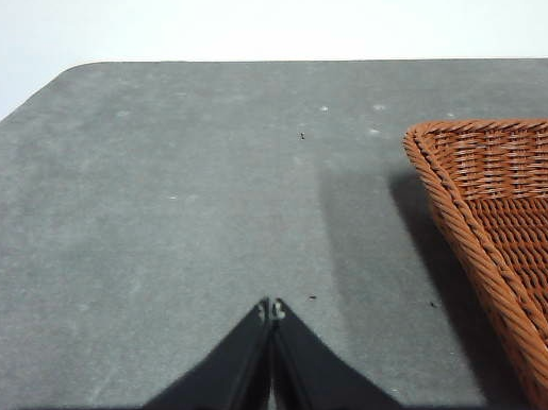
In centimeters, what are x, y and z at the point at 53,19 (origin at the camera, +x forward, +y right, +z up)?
(68.7, -30.9, 26.1)

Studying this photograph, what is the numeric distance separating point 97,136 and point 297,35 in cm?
35.0

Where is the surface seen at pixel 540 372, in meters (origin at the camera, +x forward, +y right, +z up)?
(0.183, 0.101, -0.064)

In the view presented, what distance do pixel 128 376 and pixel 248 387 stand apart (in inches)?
7.31

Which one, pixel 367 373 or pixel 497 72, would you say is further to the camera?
pixel 497 72

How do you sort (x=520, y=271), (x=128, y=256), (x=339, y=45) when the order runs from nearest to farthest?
(x=520, y=271)
(x=128, y=256)
(x=339, y=45)

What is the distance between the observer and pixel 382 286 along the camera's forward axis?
1.019ft

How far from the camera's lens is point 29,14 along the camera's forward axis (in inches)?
26.85

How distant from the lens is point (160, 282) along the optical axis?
0.313 metres

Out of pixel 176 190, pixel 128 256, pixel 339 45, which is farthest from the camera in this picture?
pixel 339 45

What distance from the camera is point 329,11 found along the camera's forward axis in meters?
0.700

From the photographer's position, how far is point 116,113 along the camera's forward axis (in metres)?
0.563

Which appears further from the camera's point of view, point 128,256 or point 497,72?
point 497,72

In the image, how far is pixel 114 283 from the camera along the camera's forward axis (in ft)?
1.024

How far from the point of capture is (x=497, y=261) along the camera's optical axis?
0.231 m

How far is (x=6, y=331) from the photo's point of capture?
0.909ft

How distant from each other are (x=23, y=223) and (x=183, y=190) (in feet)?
0.408

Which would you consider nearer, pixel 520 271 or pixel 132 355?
pixel 132 355

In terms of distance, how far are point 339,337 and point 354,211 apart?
0.438 ft

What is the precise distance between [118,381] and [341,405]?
0.203 m

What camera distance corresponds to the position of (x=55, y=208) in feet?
1.269

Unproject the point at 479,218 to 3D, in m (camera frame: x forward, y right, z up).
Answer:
(0.357, 0.151, -0.010)
